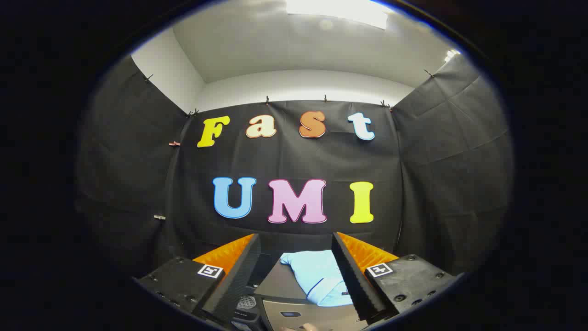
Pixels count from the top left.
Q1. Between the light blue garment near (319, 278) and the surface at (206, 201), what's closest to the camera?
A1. I'd say the light blue garment near (319, 278).

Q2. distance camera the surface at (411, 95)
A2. Depth: 807 mm.

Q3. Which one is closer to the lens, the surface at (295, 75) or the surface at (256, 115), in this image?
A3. Pretty sure it's the surface at (256, 115).

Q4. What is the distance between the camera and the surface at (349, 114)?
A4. Depth: 1074 mm.

